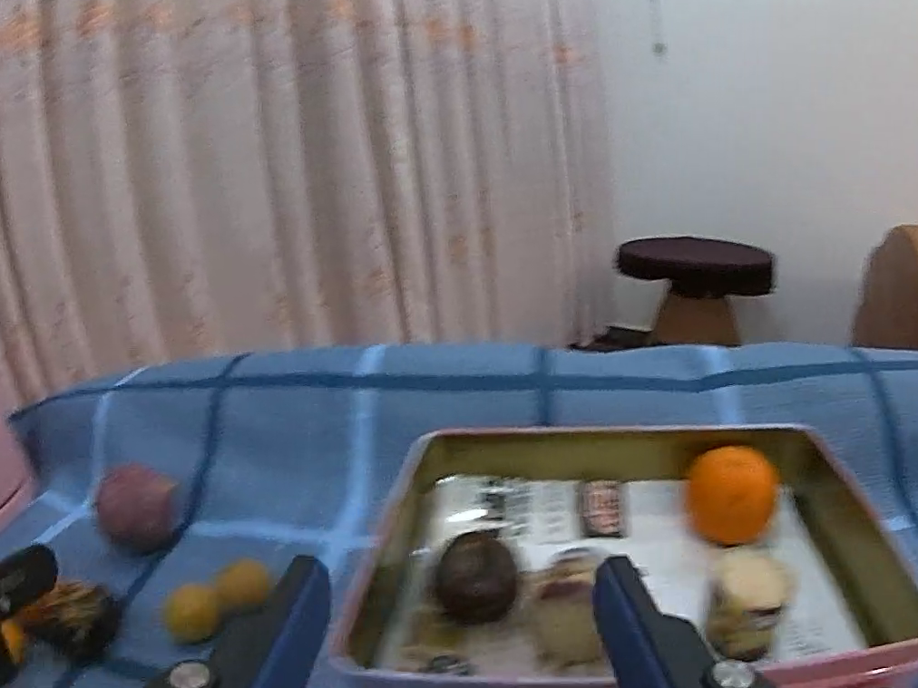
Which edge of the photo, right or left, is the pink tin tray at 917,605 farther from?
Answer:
left
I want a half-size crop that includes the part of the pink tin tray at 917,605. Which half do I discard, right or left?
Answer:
left
